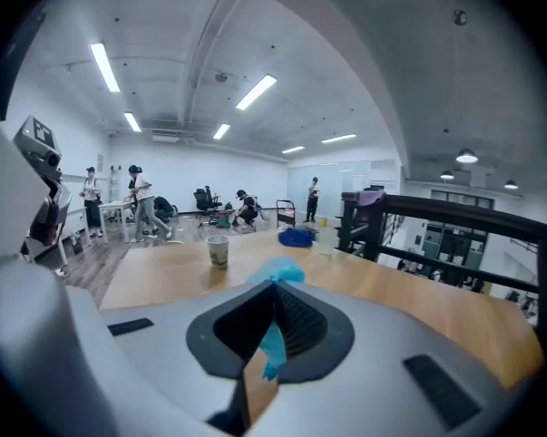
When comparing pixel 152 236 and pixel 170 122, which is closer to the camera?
pixel 152 236

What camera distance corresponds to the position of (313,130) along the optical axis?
4.93 m

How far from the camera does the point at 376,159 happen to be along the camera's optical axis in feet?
12.76

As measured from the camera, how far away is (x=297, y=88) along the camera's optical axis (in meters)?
2.66

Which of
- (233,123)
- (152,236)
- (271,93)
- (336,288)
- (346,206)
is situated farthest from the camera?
(233,123)

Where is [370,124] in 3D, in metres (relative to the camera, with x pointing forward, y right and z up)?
(3.552, 3.395, 3.243)

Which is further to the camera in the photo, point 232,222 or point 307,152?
point 307,152

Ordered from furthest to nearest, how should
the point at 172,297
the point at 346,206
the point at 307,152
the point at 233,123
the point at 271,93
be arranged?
the point at 307,152, the point at 233,123, the point at 271,93, the point at 346,206, the point at 172,297

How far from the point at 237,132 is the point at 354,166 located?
504.1cm

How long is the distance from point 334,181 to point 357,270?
5.58 meters

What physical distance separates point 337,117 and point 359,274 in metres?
5.44

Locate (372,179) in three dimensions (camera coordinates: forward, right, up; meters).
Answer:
(4.172, 3.559, 1.361)

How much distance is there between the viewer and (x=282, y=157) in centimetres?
683.7

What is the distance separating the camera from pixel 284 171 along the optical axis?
25.293 ft

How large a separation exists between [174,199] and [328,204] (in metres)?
6.35

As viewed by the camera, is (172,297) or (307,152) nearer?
(172,297)

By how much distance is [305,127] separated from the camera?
4.86 meters

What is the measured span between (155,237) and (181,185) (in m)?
3.16

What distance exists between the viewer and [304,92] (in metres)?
2.78

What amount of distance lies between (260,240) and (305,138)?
648.3 centimetres

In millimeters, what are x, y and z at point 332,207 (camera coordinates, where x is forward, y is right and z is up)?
(5412, 2458, 463)

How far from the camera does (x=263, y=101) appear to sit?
3303 mm

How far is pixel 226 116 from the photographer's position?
3968mm
